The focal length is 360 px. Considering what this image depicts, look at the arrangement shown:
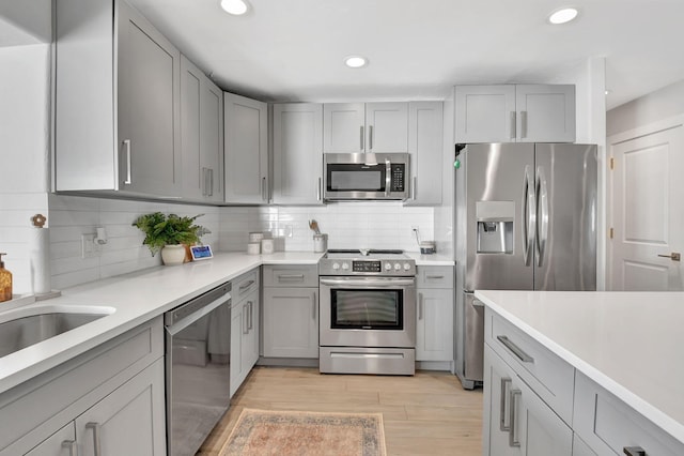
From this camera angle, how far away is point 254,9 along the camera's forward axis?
1.92 meters

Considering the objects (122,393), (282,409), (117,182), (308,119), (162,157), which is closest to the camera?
(122,393)

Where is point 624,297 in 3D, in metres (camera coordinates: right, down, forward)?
(1.18, 0.29, 1.49)

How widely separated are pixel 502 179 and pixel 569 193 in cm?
49

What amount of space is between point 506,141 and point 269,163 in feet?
6.71

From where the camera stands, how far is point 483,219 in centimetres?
266

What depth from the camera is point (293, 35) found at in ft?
7.25

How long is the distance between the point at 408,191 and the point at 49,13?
2.60 meters

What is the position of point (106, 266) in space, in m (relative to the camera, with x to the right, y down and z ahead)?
(-1.35, 0.22, 2.05)

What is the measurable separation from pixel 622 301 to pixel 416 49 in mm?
1867

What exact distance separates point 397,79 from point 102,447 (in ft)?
9.36

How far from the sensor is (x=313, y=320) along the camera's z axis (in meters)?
2.95

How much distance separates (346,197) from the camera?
323 centimetres

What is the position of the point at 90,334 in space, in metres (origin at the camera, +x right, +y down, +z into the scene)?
(-0.74, 0.31, 1.05)

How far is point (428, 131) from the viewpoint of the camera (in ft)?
10.6

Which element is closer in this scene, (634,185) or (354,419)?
(354,419)

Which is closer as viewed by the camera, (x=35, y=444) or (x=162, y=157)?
(x=35, y=444)

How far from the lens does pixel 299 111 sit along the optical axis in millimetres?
3283

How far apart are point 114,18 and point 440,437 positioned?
273cm

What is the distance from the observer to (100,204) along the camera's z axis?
2025mm

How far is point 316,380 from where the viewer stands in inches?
110

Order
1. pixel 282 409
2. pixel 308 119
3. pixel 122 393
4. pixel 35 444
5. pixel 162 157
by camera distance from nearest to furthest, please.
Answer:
pixel 35 444
pixel 122 393
pixel 162 157
pixel 282 409
pixel 308 119

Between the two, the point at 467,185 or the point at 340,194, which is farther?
the point at 340,194
